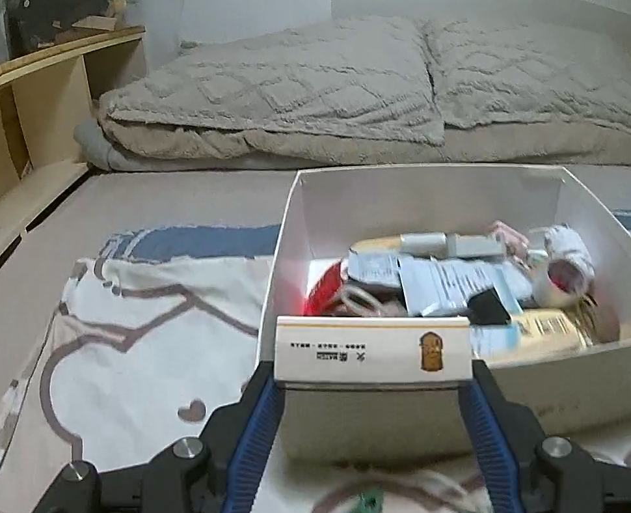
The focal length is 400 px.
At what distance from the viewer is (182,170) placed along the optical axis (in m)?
0.774

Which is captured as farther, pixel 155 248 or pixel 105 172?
pixel 105 172

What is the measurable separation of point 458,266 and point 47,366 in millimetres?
392

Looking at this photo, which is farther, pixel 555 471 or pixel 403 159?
pixel 403 159

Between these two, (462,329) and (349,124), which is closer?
(462,329)

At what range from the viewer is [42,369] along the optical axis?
0.302 meters

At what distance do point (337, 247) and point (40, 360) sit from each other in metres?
0.345

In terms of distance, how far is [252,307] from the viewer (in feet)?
1.350

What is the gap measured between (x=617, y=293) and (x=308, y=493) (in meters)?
0.316

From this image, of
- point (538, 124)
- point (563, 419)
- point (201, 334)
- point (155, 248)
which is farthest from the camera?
point (538, 124)

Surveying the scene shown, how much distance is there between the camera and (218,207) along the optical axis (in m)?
0.635

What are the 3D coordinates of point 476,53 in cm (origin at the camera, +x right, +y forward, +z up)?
(34.1, 75.0, 45.6)

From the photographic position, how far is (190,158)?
2.481 feet

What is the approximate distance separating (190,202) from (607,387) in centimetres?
63.6

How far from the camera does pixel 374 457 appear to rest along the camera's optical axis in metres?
0.260

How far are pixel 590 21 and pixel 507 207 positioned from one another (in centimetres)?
101.8

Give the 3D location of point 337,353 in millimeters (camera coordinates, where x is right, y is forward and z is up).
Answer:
(6, 104, -26)

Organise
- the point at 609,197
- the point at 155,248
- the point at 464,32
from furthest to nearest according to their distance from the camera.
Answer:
the point at 464,32 → the point at 609,197 → the point at 155,248

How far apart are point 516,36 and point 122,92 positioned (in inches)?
36.30

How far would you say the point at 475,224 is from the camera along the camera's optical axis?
0.429 m

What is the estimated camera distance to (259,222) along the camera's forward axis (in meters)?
0.581

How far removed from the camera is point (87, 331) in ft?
1.177

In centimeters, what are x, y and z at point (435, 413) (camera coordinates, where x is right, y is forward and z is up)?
(7.1, 22.0, -9.5)
